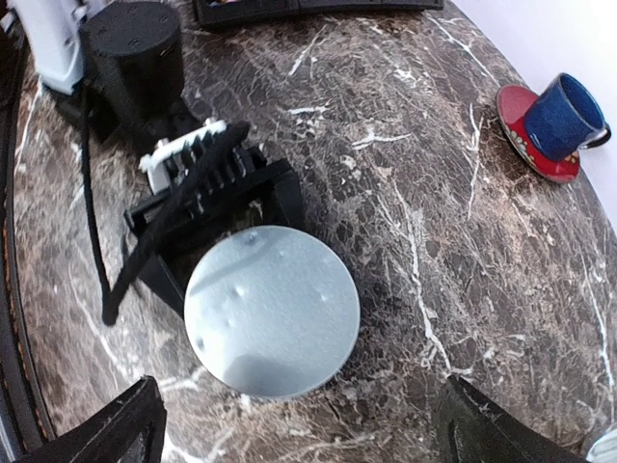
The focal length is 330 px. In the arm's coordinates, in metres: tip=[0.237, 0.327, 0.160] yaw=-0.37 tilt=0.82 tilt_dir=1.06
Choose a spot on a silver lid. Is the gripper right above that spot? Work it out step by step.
Silver lid: pixel (273, 304)
Where the gripper would land: (285, 385)
Offset right in the image: about -0.005 m
Offset up in the image: about 0.038 m
Image right, in the arm's axes = (cos(yaw), sin(yaw)) = (cos(-0.37), sin(-0.37)) = (0.932, -0.362)
Image up, in the arm's axes = (-sin(yaw), cos(yaw)) = (0.362, 0.932)
Move = offset right * image right + offset up * image up = -0.005 * (0.932, -0.362) + 0.038 * (0.362, 0.932) = (0.009, 0.037) m
Target = tip + move = (0.237, 0.327) + (0.009, 0.037) = (0.246, 0.364) m
Length of the move = sqrt(0.009^2 + 0.037^2) = 0.038 m
Lined up (within 0.02 m)? 0.038 >= 0.02, so no
